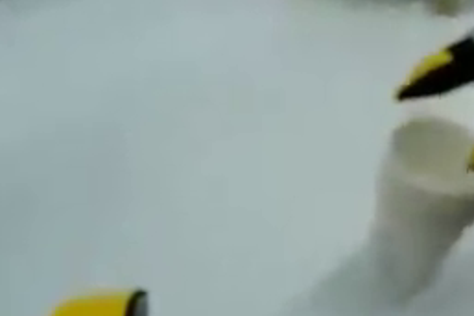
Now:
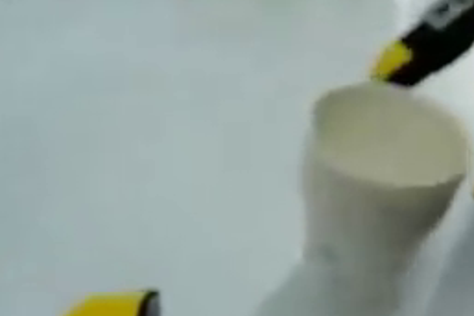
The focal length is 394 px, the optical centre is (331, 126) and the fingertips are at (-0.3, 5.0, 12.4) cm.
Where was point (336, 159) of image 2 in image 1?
[403, 170]
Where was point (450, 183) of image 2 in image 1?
out of view
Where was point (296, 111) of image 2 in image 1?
[375, 126]
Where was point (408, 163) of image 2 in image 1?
[455, 180]
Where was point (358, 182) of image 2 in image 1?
[411, 188]
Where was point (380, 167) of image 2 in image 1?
[430, 176]
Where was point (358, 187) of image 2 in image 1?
[410, 193]
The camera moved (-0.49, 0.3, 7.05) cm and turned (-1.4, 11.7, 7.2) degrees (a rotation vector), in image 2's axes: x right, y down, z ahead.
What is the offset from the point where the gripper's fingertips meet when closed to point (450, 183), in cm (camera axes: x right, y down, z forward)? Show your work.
Match in image 1: out of view, so can't triangulate
Depth: about 14.9 cm
Right of the camera: about 4.7 cm
Down from the camera: about 2.3 cm
Offset = (right, down, depth) - fingertips = (4.7, 2.3, 14.9) - (-0.3, 5.0, 12.4) = (5.0, -2.7, 2.5) cm
Between the fingers? no
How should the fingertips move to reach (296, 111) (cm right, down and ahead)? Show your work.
Match in image 1: (375, 126)
Lens distortion: small
With the camera's turn undone = (375, 126) rotated by (1.4, -11.7, -7.2) degrees = (294, 116)
Disparity in y = 116 - 111 = 5 px, too small to triangulate
Depth: about 37.2 cm
Right of the camera: about -3.4 cm
Down from the camera: about -1.3 cm
Offset = (right, down, depth) - fingertips = (-3.4, -1.3, 37.2) - (-0.3, 5.0, 12.4) = (-3.1, -6.3, 24.8) cm
Between the fingers? no
